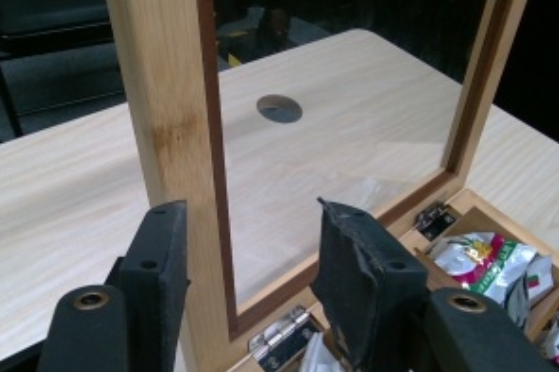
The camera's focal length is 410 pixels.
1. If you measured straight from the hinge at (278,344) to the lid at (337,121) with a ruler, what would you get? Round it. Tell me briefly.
My estimate is 11 centimetres.
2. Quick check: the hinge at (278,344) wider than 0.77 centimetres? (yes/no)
Yes.
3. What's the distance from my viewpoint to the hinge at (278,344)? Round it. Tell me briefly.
I'd estimate 20 centimetres.
